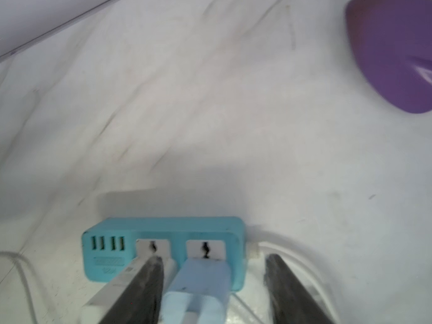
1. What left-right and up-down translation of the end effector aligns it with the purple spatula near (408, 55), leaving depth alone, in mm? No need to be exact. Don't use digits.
One hundred forty-one millimetres right and seventy-six millimetres up
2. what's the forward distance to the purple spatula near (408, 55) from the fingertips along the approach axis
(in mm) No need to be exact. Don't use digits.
One hundred three millimetres
